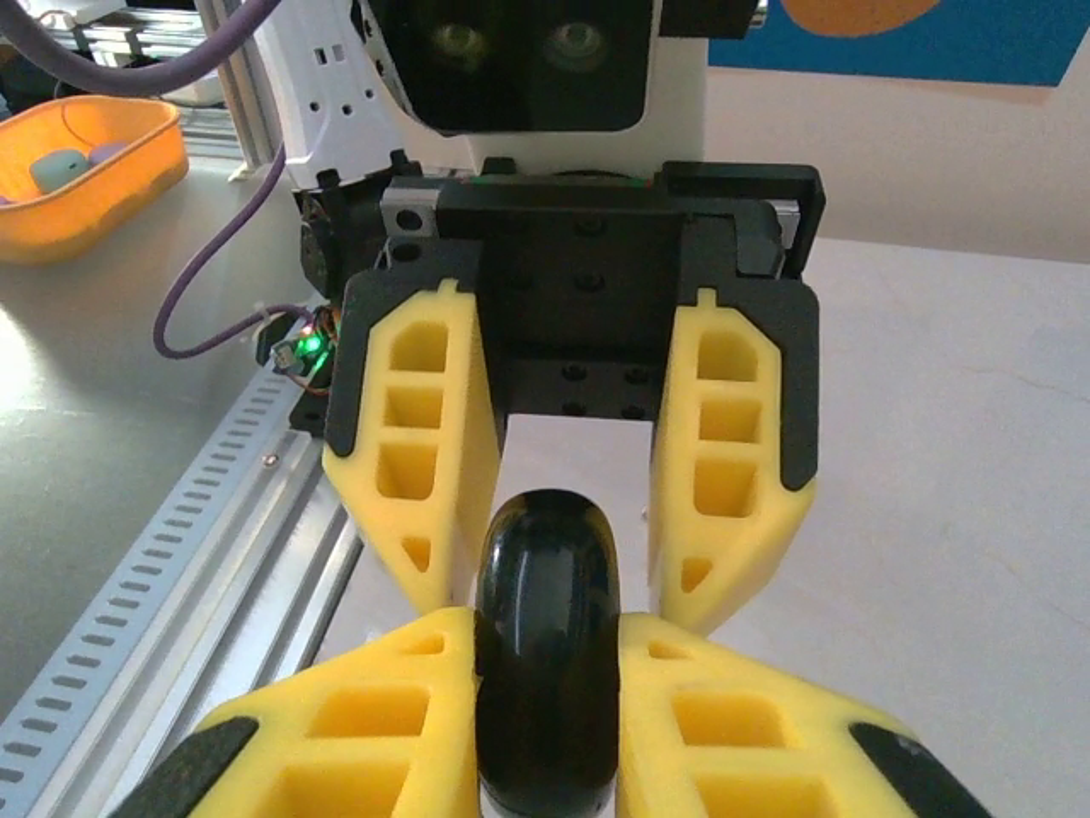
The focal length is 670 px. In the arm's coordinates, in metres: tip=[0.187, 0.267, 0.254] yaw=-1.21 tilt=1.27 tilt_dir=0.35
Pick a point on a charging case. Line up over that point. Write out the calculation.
Charging case: pixel (547, 648)
Spot straight below the gripper: (551, 648)
Error right in the image ≈ -0.001 m
Error up in the image ≈ -0.006 m
Image right, in the arm's axes = (cos(yaw), sin(yaw)) = (cos(-1.21), sin(-1.21)) = (0.353, -0.936)
Image up, in the arm's axes = (-sin(yaw), cos(yaw)) = (0.936, 0.353)
Move = error right × image right + error up × image up = -0.001 × (0.353, -0.936) + (-0.006) × (0.936, 0.353) = (-0.006, -0.001) m
Target = tip + move = (0.187, 0.267) + (-0.006, -0.001) = (0.181, 0.266) m
Distance to move = √((-0.006)² + (-0.001)²) = 0.006 m
Lined up before the move (within 0.02 m)? 0.006 < 0.02, so yes
